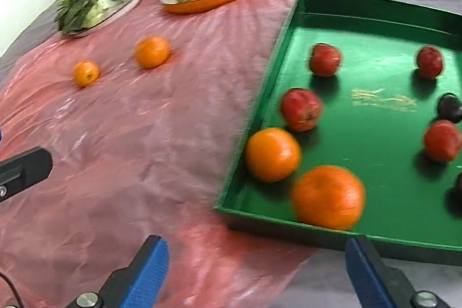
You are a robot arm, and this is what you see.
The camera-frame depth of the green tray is 24.6cm.
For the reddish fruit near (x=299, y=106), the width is 3.3cm.
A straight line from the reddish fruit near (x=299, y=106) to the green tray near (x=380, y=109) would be 7.9cm long.
